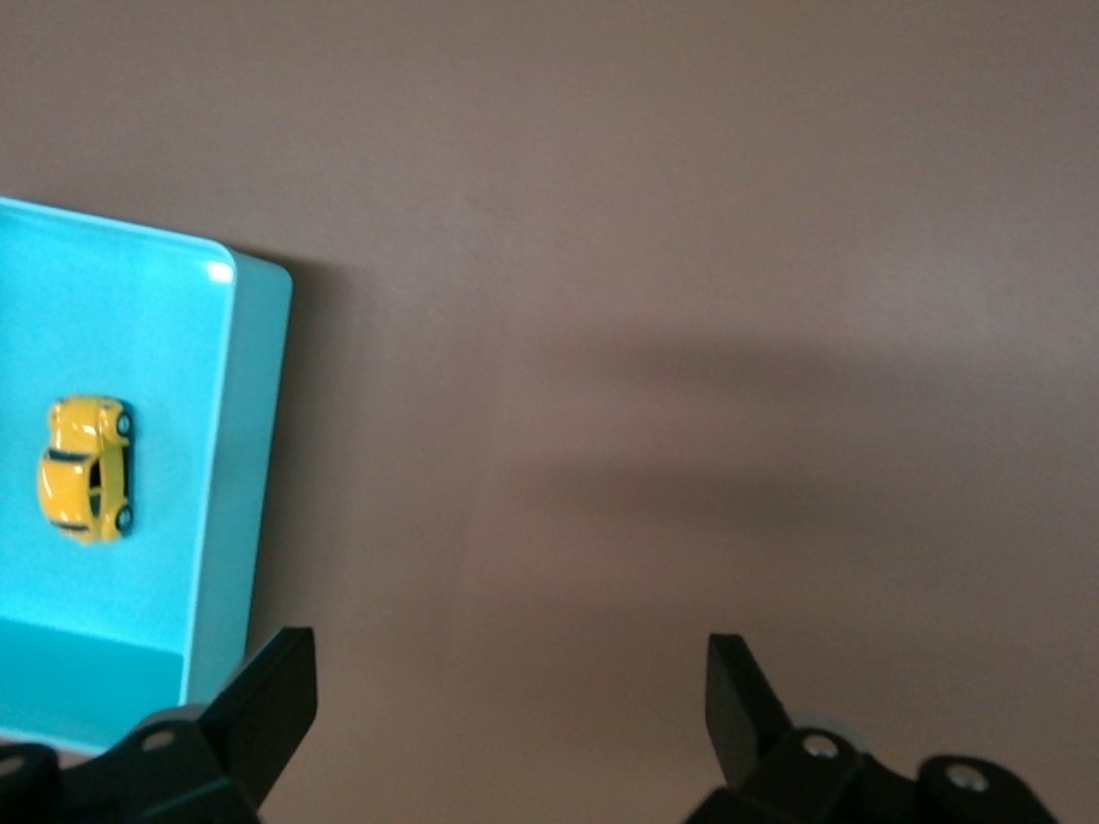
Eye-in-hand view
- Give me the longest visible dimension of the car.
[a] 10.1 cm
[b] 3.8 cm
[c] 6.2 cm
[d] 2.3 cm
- [a]
